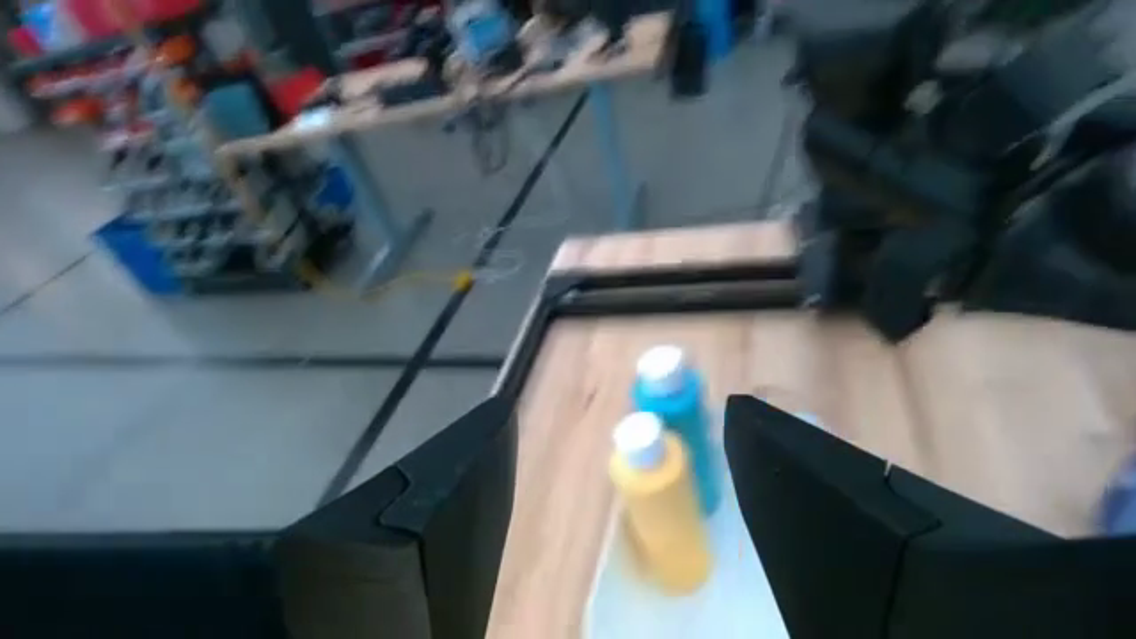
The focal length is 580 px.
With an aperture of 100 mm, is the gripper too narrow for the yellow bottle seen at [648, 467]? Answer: no
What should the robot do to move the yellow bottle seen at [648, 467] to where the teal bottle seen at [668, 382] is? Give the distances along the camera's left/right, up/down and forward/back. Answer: right: 19 mm, up: 47 mm and forward: 42 mm
